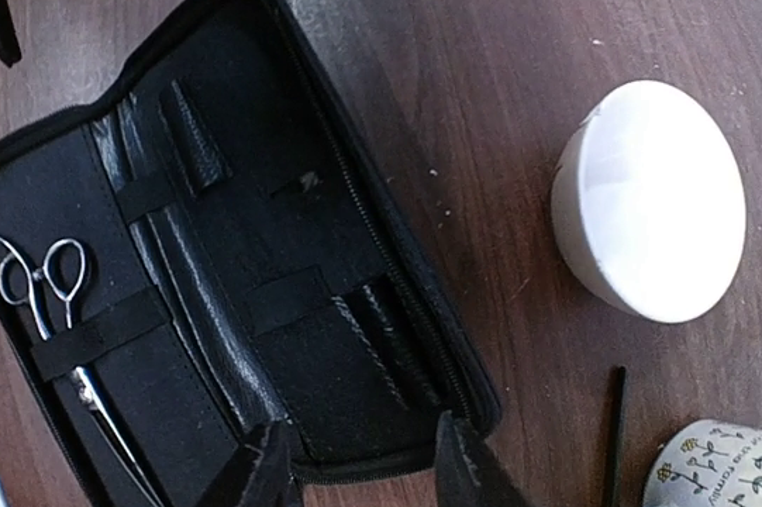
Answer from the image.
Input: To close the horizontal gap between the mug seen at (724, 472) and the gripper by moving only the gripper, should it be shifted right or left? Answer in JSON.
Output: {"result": "right"}
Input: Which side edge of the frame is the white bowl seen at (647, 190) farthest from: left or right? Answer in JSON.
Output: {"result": "left"}
